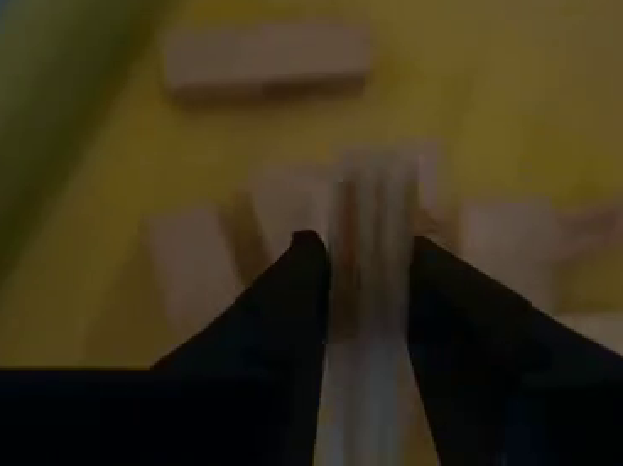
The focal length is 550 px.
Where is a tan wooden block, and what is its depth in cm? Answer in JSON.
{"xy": [201, 287], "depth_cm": 16.8}
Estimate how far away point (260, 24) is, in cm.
20.3
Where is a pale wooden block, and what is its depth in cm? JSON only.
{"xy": [257, 59], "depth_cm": 19.8}
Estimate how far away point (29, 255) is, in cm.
18.4
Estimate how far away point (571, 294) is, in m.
0.194
